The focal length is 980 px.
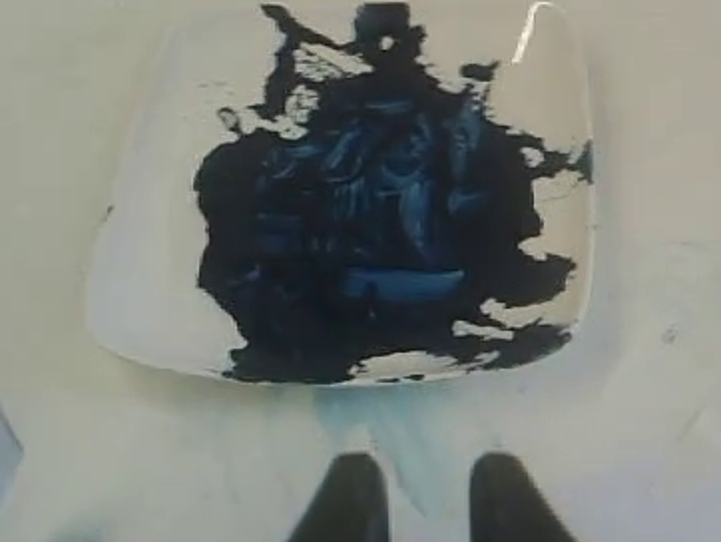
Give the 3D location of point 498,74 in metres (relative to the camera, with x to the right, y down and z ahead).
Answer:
(0.077, -0.109, 0.540)

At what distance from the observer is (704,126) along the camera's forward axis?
511mm

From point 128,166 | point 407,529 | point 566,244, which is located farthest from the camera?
point 128,166

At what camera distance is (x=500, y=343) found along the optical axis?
435 millimetres

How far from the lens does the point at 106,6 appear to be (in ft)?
2.010

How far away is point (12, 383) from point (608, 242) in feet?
0.949

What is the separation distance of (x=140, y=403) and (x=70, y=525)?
0.196ft

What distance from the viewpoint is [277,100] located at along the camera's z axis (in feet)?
1.796

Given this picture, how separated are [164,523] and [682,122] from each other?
0.327 metres

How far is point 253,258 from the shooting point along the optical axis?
19.19 inches

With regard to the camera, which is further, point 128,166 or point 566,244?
point 128,166

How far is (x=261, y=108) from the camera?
0.546 m

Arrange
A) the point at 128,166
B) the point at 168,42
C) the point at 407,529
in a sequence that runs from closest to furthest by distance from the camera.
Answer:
the point at 407,529, the point at 128,166, the point at 168,42

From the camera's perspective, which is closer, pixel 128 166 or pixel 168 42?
pixel 128 166

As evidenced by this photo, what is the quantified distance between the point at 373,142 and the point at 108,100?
0.517 feet

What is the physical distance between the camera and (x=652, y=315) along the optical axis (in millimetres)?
449

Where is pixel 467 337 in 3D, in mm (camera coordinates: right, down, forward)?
(49, 30, 444)

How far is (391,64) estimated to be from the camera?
554 mm

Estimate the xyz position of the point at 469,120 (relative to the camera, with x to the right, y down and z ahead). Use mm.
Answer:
(58, -81, 525)

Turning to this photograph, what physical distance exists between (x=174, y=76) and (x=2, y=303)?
0.161 meters

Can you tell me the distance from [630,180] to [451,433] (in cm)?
16.7

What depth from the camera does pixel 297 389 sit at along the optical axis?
44.7 centimetres

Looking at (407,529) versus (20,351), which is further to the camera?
(20,351)
